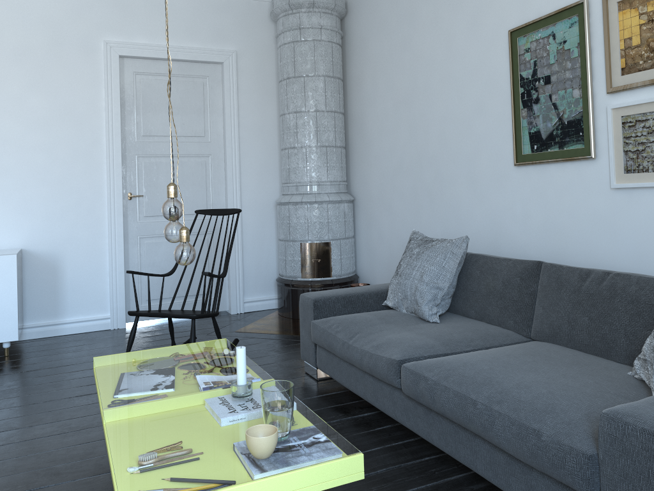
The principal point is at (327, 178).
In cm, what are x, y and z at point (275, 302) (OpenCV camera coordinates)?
(-49, 119, 540)

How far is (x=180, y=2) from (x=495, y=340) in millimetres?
4048

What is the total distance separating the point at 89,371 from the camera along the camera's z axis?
361 centimetres

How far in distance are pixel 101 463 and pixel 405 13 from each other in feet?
11.8

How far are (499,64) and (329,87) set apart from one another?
74.2 inches

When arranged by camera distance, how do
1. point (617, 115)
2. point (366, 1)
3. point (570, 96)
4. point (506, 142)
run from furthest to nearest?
point (366, 1), point (506, 142), point (570, 96), point (617, 115)

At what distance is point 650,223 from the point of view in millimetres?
2601

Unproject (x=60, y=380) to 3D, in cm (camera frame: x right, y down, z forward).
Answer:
(-164, 124, 346)

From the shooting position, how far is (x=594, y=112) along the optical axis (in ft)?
9.38

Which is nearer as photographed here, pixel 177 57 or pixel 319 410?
pixel 319 410

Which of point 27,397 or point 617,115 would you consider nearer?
point 617,115

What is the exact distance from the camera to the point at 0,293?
3975mm

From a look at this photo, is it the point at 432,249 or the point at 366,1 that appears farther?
the point at 366,1

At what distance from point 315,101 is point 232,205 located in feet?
4.08

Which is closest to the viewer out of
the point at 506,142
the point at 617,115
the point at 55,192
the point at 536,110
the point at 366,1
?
the point at 617,115

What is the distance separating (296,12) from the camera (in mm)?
5025

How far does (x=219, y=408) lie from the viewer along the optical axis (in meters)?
9.21

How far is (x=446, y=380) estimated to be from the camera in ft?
7.01

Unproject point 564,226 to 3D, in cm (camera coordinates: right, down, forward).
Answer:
(129, 26, 305)

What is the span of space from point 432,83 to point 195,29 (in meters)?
2.36

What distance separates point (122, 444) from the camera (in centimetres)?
817

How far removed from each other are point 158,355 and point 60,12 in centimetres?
549

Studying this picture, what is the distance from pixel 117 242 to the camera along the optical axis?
4.82m
